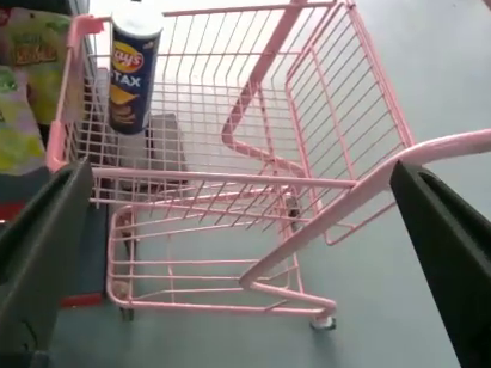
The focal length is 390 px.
### How much distance separates the camera from the dark blue chip can near (133, 68) (millimetres)? No need to be exact.
~543 mm

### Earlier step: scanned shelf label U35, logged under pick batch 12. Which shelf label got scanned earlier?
The scanned shelf label was U35.

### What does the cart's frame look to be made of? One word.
Metal

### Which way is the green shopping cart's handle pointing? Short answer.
The cart is pink, not green; handle goes right.

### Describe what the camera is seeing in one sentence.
A pink wire shopping cart stands on a grey-green floor with a Lay's Stax can at its far left side, colorful snack bags at the left edge, and dark gripper fingers on both sides of the view.

